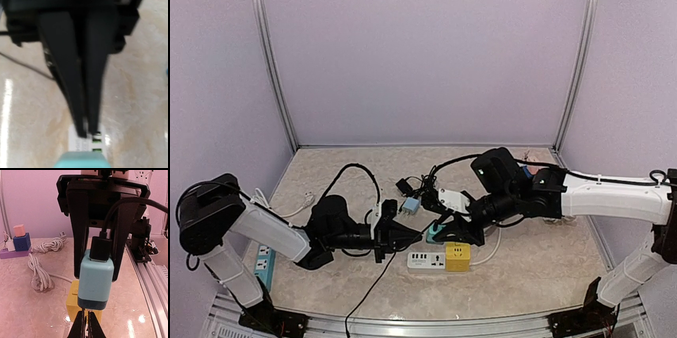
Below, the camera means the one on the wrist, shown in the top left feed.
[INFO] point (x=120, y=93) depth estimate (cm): 30.7
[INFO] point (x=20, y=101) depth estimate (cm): 28.5
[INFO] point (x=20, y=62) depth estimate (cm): 31.4
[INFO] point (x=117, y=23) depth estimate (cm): 11.7
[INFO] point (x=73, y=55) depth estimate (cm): 11.0
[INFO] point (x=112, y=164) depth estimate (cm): 26.0
